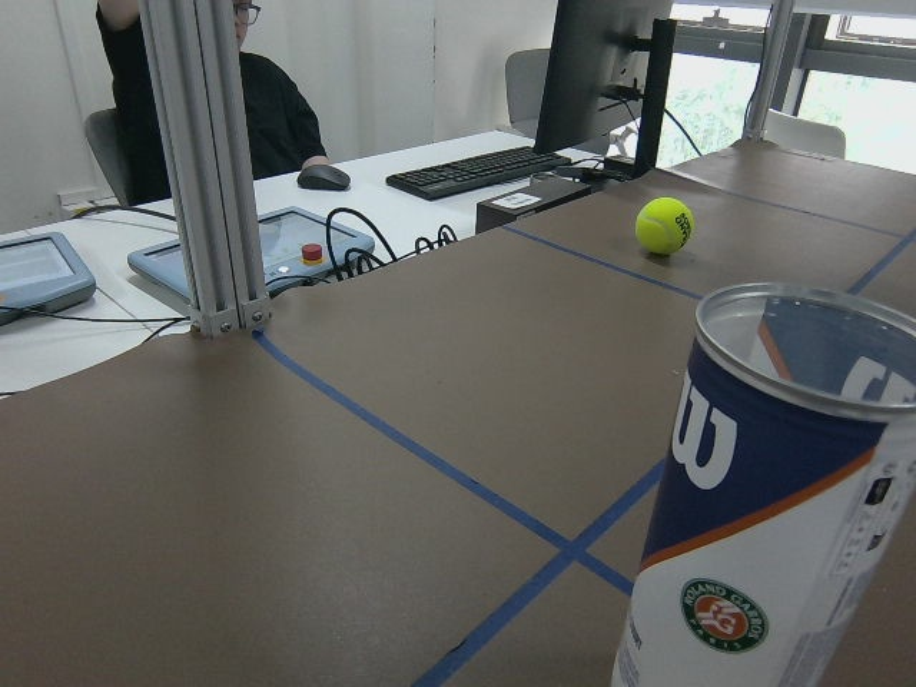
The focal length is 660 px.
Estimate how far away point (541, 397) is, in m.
0.542
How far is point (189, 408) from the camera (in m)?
0.510
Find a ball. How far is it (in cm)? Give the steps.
Position in the image: (663, 221)
Edges: (636, 226), (693, 226)
Apparent span = 693 − 636 = 57 px
Actual span ≈ 6.6 cm
Depth = focal length × actual span / apparent span = 660 × 6.6 / 57 = 76.4 cm
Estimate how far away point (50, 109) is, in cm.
211.4
